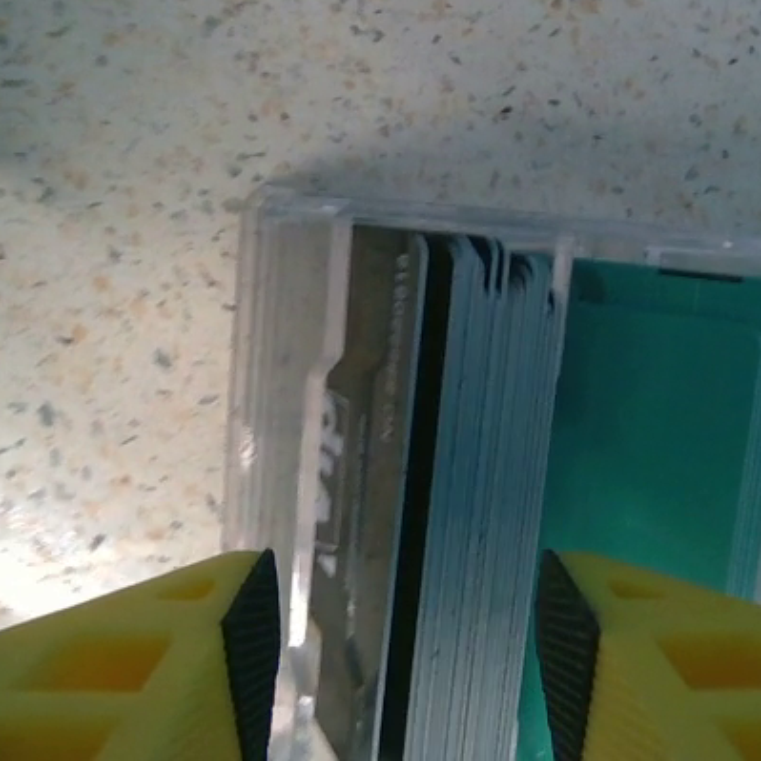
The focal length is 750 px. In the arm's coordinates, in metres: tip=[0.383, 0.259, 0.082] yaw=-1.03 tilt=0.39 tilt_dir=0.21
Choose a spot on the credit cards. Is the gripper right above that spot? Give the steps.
Credit cards: pixel (472, 475)
Spot straight below the gripper: (396, 547)
Gap right in the picture ≈ 0.011 m
Gap up in the picture ≈ 0.010 m
Picture right, in the arm's axes = (cos(yaw), sin(yaw)) = (cos(-1.03), sin(-1.03)) = (0.515, -0.857)
Picture up, in the arm's axes = (-sin(yaw), cos(yaw)) = (0.857, 0.515)
Move = gap right × picture right + gap up × picture up = 0.011 × (0.515, -0.857) + 0.010 × (0.857, 0.515) = (0.014, -0.004) m
Target = tip + move = (0.383, 0.259) + (0.014, -0.004) = (0.397, 0.255) m
Length of the move = √(0.014² + (-0.004)²) = 0.015 m
Lined up (within 0.02 m)? 0.015 < 0.02, so yes
